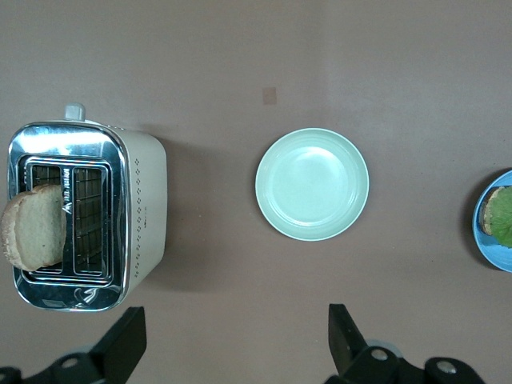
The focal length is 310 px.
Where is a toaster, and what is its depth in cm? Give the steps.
Pixel: (109, 170)
Edge pixels: (87, 120), (87, 310)
Size in the image = 310 − 120 = 190 px
Physical size ≈ 24.8 cm
Depth = focal length × physical size ÷ size in the image = 310 × 24.8 ÷ 190 = 40.5 cm
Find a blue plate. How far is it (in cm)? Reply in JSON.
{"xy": [494, 252], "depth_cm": 56.7}
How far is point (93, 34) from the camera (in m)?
0.533
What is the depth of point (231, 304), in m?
0.594
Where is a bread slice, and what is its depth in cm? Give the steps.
Pixel: (33, 224)
Edge pixels: (30, 191), (36, 269)
Size in the image = √((36 − 30)² + (269 − 191)²) = 78 px
Physical size ≈ 9.6 cm
Depth = focal length × physical size ÷ size in the image = 310 × 9.6 ÷ 78 = 38.2 cm
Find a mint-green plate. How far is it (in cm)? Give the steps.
Pixel: (312, 176)
Edge pixels: (255, 184), (368, 184)
Size in the image = 368 − 255 = 113 px
Physical size ≈ 19.9 cm
Depth = focal length × physical size ÷ size in the image = 310 × 19.9 ÷ 113 = 54.6 cm
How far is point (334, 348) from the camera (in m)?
0.138
